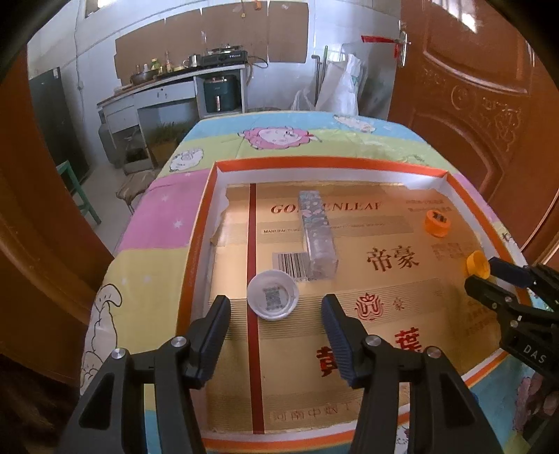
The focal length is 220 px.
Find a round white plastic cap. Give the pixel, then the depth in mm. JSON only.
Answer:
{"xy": [272, 294], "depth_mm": 129}

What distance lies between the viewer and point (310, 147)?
0.292 metres

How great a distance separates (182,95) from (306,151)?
1.406 meters

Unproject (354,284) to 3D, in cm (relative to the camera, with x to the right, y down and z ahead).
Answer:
(5.3, 2.8, 14.1)

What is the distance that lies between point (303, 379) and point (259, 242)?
0.343 feet

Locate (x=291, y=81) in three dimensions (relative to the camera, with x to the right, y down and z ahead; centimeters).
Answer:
(11.9, -140.6, 145.8)

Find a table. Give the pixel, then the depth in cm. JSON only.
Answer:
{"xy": [153, 216], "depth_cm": 19.3}

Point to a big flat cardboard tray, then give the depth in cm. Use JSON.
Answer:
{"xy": [195, 244], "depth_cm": 13.8}

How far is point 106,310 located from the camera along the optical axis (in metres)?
0.122

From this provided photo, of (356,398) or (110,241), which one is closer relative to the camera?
(356,398)

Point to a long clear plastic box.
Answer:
(318, 234)

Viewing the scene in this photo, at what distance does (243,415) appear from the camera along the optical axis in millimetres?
91

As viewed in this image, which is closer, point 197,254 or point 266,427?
point 266,427

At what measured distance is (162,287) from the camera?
14.2 cm

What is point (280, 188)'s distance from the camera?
0.215 meters

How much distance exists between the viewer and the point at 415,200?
0.679 feet

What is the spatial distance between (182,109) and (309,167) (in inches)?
70.01

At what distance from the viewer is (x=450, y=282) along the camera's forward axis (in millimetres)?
138

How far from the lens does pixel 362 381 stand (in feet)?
0.206

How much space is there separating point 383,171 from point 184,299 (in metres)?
0.233

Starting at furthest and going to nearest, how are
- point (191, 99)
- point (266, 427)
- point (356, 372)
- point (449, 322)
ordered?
1. point (191, 99)
2. point (449, 322)
3. point (266, 427)
4. point (356, 372)
